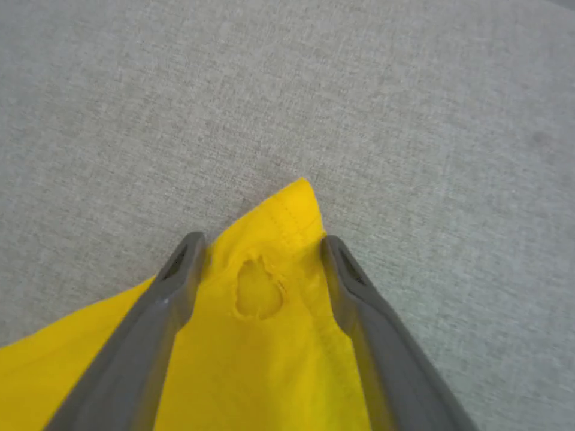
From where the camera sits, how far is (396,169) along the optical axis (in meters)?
0.12

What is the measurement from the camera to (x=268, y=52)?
123 mm

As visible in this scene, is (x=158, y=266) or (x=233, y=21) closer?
(x=158, y=266)

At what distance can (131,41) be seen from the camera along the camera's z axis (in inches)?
4.61

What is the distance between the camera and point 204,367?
0.315ft

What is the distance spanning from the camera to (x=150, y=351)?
0.203ft

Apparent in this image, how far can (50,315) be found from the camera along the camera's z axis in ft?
0.31

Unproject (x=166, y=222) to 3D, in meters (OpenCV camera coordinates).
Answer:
(-0.044, 0.003, 0.104)

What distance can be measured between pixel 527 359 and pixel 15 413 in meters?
0.18

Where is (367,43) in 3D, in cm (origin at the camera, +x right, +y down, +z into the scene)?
(3.4, -7.3, 12.9)

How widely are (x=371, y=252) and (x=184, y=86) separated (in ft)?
0.32

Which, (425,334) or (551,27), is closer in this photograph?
(425,334)

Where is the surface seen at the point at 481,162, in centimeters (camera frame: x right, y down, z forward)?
(7.5, -2.1, 12.3)

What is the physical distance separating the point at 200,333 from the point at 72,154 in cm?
8.4

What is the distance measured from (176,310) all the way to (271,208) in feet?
0.15

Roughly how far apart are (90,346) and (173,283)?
0.05m

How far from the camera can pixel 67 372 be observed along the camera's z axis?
92mm

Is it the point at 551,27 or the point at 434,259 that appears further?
the point at 551,27

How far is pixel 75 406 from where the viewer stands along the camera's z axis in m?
0.05

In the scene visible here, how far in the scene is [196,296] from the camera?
100 mm

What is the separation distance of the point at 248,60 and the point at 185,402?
131 millimetres
